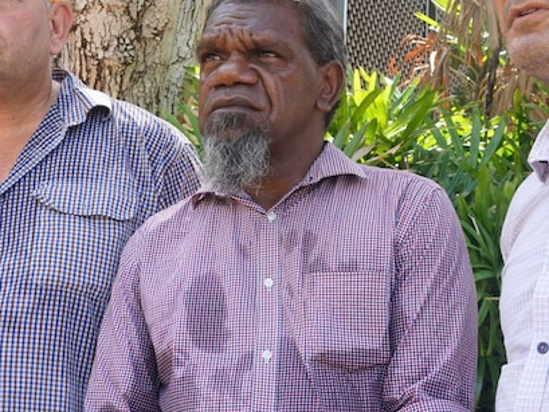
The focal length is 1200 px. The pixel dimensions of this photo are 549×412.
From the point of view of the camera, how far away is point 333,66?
2944 mm

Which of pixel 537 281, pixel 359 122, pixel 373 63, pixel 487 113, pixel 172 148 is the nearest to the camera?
pixel 537 281

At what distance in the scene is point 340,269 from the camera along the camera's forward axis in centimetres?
260

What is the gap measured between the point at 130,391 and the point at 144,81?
2558mm

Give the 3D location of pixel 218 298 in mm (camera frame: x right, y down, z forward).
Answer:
(-123, 203, 2644)

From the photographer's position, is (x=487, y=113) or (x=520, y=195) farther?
(x=487, y=113)

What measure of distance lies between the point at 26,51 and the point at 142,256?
72cm

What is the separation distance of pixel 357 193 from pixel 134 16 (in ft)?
8.19

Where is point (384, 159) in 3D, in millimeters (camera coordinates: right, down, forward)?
(393, -168, 4279)

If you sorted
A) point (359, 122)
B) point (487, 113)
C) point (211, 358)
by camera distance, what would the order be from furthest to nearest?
point (487, 113)
point (359, 122)
point (211, 358)

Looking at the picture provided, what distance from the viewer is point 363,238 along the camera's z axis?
263 centimetres

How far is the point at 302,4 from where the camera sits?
2.88 metres

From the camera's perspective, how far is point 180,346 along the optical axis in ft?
8.57

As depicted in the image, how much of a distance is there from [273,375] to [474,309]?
0.48 m

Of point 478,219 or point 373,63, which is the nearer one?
point 478,219

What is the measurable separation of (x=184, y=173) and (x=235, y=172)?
47 cm

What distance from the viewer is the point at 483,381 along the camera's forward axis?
132 inches

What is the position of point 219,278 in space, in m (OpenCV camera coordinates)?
(-0.12, 0.16, 2.67)

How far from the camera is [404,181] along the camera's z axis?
108 inches

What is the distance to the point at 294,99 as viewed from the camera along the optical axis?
2.83 metres

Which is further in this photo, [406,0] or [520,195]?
[406,0]

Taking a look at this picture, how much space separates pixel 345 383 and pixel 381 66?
10430 millimetres

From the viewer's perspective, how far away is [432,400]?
8.02ft
